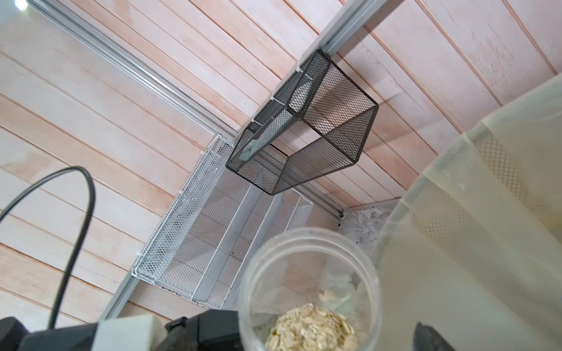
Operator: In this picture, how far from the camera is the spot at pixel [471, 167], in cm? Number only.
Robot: 20.4
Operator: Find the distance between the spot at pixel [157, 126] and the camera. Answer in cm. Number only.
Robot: 76.4
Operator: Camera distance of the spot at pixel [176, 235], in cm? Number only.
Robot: 66.3
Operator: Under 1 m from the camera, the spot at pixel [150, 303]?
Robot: yes
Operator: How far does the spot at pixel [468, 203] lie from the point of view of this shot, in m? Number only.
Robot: 0.210
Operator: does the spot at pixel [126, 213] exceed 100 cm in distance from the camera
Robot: no
